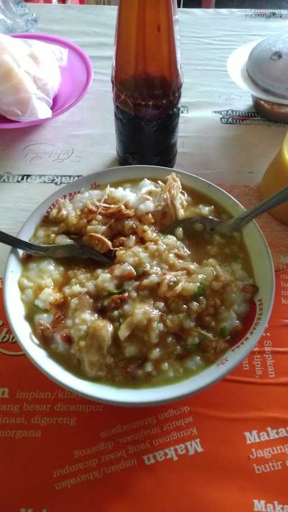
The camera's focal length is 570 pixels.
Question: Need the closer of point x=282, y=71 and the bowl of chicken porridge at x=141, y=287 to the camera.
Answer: bowl of chicken porridge at x=141, y=287

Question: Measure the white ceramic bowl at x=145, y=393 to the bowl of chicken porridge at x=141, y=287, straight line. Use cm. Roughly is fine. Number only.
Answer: 7

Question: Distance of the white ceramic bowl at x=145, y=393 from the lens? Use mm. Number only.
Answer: 350

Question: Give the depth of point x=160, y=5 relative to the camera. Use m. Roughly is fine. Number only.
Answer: 0.43

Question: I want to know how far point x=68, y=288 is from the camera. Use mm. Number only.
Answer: 397

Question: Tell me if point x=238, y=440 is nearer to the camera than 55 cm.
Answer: Yes.

